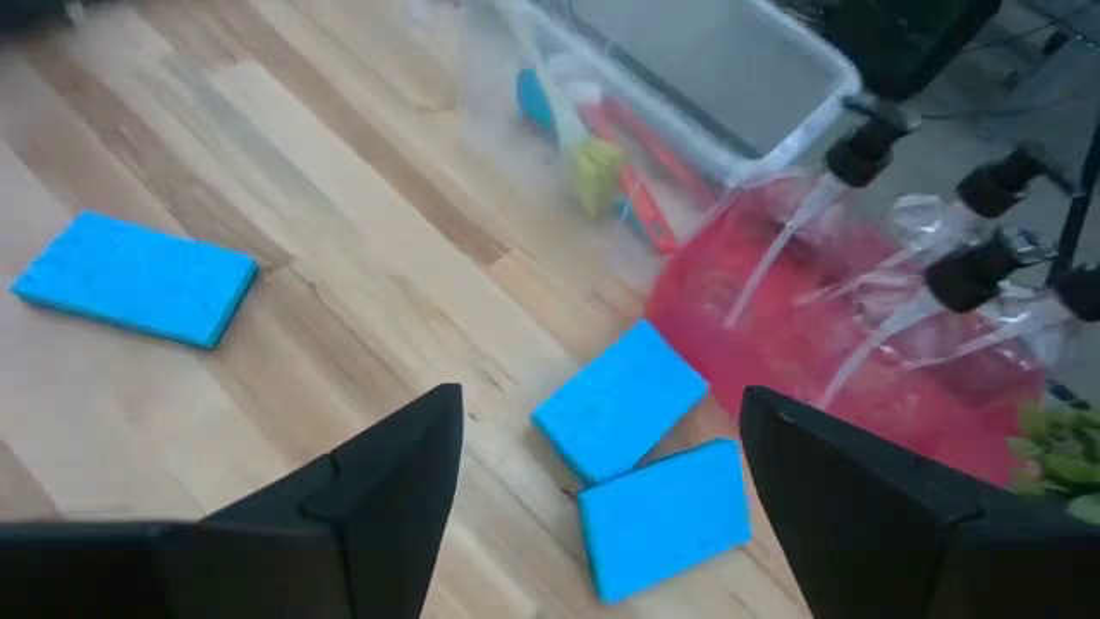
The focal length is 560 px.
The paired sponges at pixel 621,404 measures 6 centimeters across.
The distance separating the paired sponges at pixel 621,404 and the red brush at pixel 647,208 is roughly 14 centimeters.
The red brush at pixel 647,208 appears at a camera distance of 38 centimeters.
